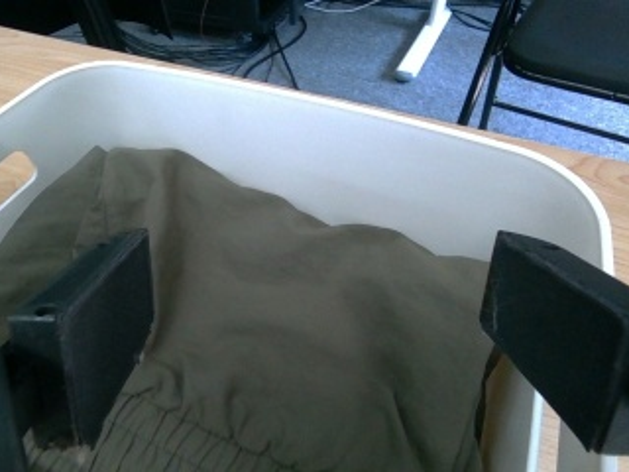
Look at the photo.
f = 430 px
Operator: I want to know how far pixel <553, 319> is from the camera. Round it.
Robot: 3 in.
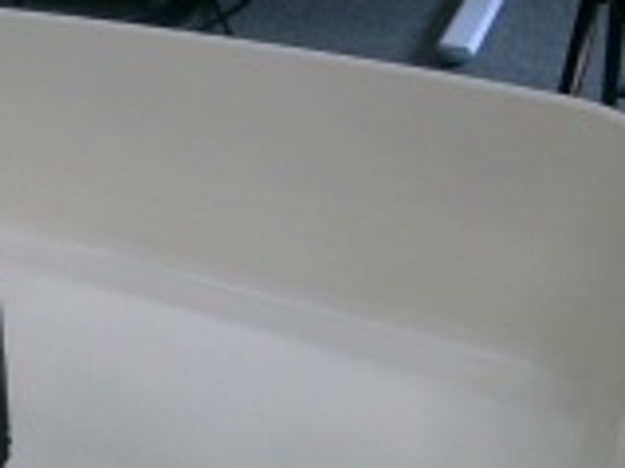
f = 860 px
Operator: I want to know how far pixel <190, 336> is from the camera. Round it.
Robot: 12 in.
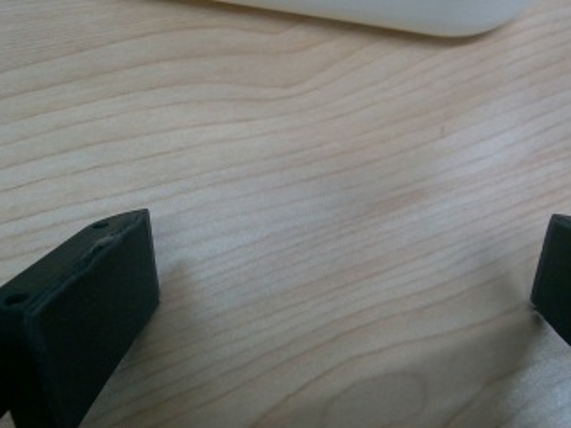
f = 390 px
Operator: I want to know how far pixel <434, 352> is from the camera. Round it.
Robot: 4 in.
